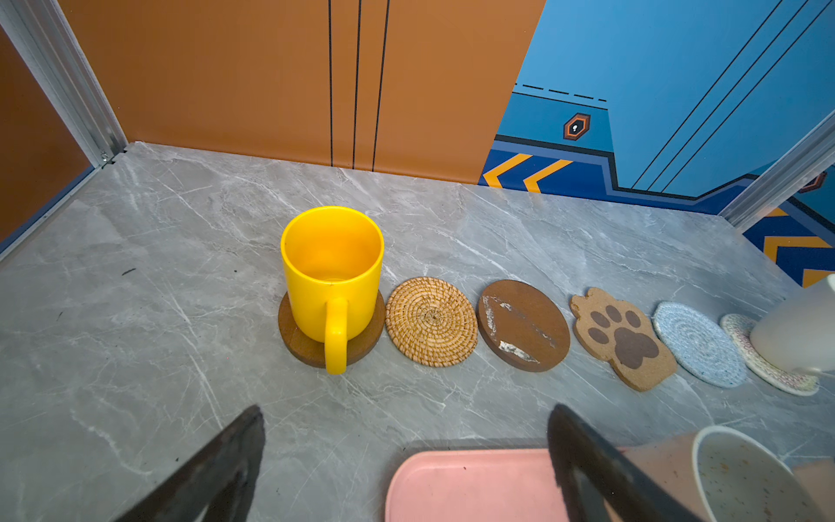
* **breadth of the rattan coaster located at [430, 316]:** 0.104 m
